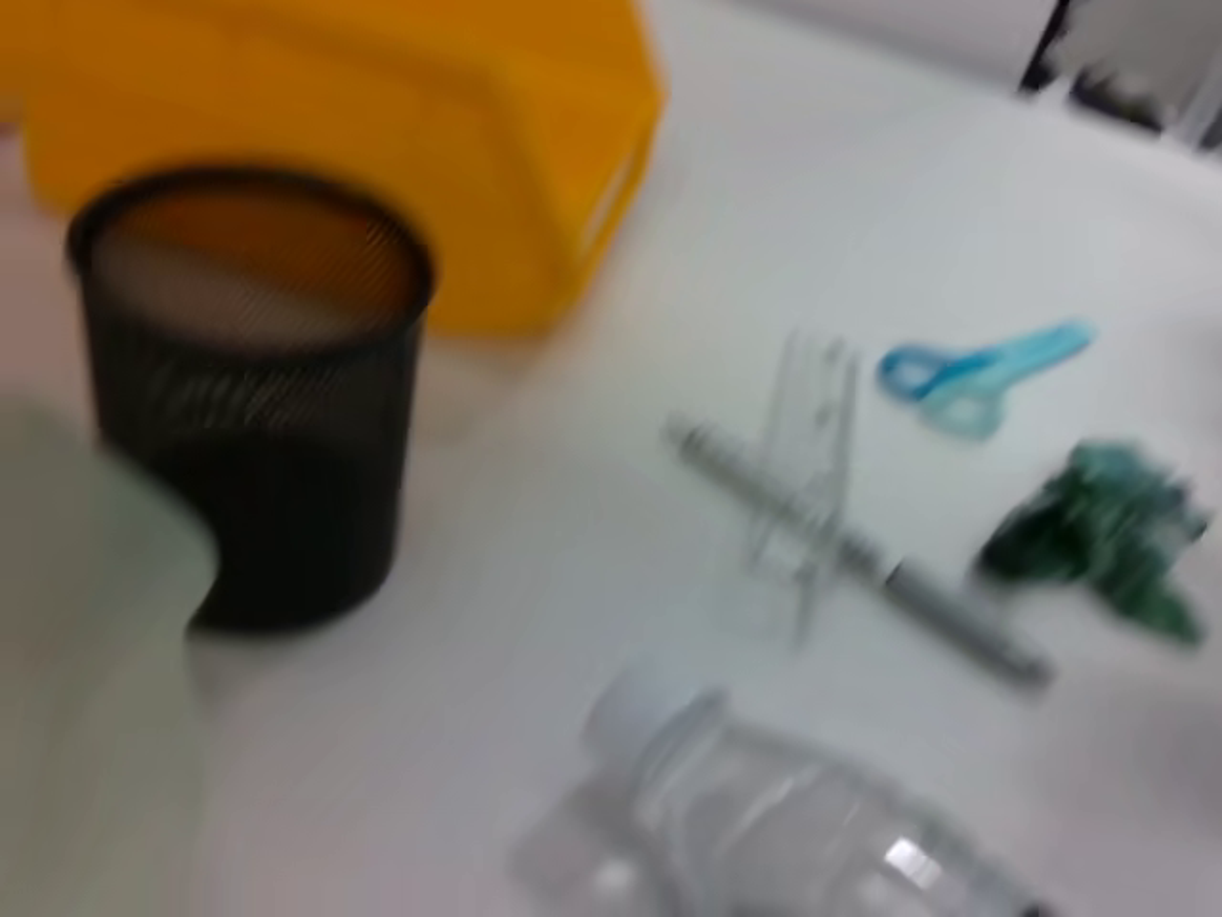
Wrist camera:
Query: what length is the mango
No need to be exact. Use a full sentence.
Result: I don't see the mango anywhere in the frame.
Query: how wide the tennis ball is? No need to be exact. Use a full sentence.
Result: I'd need a view that shows the tennis ball, and this one doesn't.
